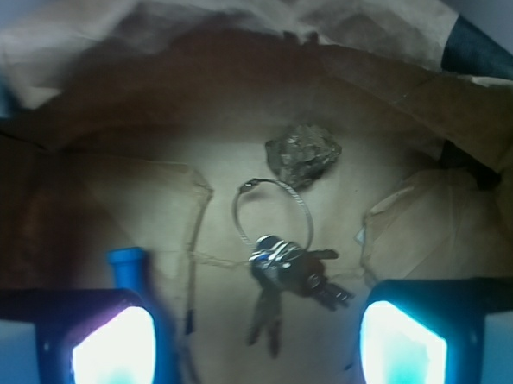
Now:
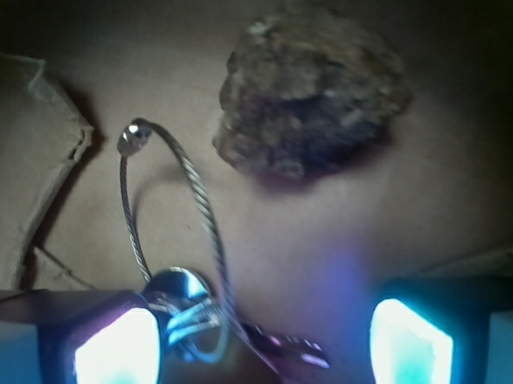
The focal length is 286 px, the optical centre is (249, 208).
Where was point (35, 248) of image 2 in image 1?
[191, 252]
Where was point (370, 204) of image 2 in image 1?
[335, 187]
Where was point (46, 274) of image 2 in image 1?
[199, 262]
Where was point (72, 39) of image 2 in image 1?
[176, 145]
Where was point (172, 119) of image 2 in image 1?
[242, 173]
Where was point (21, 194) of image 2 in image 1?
[173, 228]
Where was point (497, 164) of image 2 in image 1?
[378, 158]
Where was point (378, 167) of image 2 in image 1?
[334, 172]
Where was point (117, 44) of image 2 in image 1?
[204, 144]
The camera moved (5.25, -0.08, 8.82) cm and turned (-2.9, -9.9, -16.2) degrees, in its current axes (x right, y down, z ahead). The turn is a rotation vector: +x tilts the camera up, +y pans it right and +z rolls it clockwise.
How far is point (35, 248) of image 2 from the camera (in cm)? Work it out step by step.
Same point in image 1: (191, 252)
Lens distortion: too large to triangulate
Depth: about 7.8 cm
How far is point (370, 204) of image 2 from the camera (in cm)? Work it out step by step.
Same point in image 1: (335, 187)
Lens distortion: small
With the camera's turn undone = (335, 187) rotated by (2.9, 9.9, 16.2) degrees = (397, 205)
Disparity in x = 397 - 370 = 27 px
Pixels from centre = 397 - 249 = 148 px
Depth = (focal length * move right - pixels from centre * move ahead) / disparity = (286 * 5.25 - 148 * 8.82) / 27 = (1501.5 - 1305.36) / 27 = 196.14 / 27 = 7.3 cm
